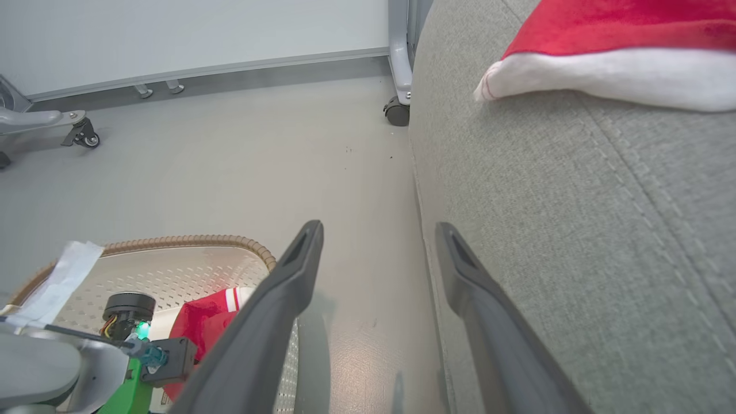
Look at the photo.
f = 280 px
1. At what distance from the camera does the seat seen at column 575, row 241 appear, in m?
0.109
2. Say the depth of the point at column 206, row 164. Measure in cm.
58.1
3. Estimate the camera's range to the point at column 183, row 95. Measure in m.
0.734
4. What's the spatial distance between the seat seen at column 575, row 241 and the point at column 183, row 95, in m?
0.899
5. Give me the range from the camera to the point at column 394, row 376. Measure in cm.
34.6
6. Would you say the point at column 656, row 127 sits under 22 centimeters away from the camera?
yes
